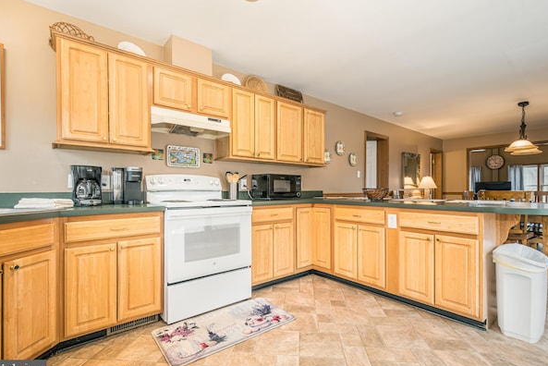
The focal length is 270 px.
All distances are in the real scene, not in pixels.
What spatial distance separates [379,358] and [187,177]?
218 cm

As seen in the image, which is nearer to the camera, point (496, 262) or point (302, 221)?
point (496, 262)

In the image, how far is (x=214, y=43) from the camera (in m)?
2.72

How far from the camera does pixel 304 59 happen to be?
302cm

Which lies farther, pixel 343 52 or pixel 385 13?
pixel 343 52

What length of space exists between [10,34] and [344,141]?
416cm

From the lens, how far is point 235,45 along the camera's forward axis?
108 inches

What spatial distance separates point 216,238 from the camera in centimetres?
237

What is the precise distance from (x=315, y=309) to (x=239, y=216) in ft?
3.49

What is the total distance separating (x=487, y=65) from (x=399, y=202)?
2.10 meters

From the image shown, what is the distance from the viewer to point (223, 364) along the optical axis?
1.63m

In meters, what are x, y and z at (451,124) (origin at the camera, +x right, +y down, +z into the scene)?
(3.90, -1.29, 5.85)

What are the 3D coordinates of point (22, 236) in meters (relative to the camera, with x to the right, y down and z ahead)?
(-1.39, 0.29, 1.51)

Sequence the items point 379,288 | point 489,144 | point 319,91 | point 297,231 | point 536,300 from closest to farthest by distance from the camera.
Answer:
1. point 536,300
2. point 379,288
3. point 297,231
4. point 319,91
5. point 489,144

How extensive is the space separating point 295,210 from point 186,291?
1.45m

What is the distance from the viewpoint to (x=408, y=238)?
2385 millimetres

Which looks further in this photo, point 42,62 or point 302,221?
point 302,221

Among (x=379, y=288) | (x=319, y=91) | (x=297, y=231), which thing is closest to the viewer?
(x=379, y=288)

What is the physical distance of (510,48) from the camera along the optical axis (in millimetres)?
2707

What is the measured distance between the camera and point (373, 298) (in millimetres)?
2594

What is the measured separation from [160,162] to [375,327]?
239 centimetres

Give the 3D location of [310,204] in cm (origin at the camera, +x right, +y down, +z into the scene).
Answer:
(45, 27, 328)

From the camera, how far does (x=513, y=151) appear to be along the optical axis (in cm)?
466
